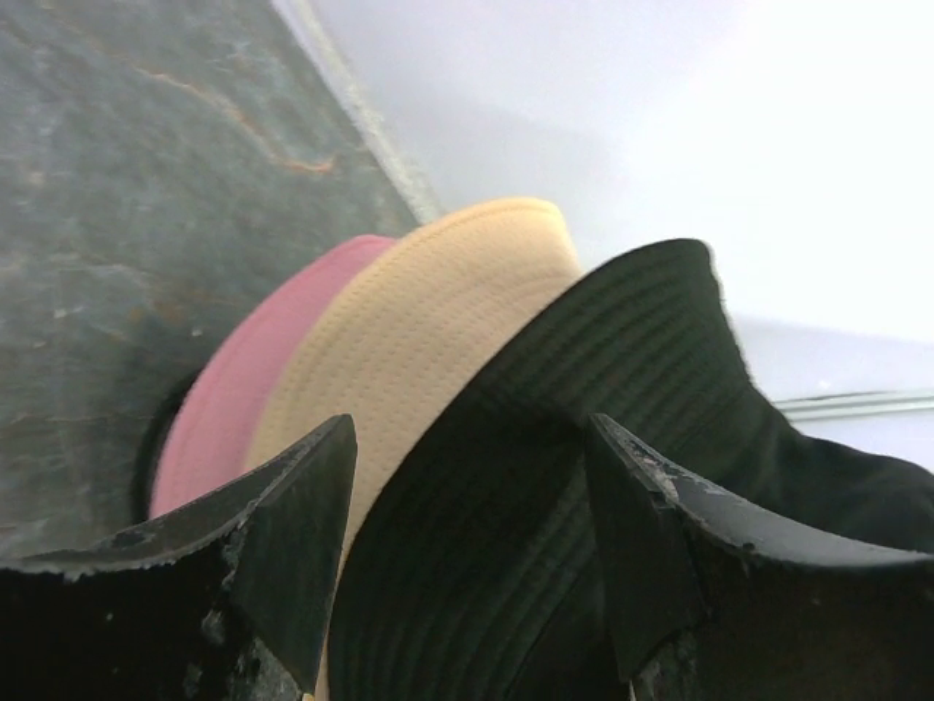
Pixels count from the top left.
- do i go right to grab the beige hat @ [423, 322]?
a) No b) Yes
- a
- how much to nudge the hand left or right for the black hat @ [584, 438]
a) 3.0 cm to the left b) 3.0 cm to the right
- b
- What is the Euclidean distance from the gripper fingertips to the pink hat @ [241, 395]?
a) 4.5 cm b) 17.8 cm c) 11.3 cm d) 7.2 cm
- c
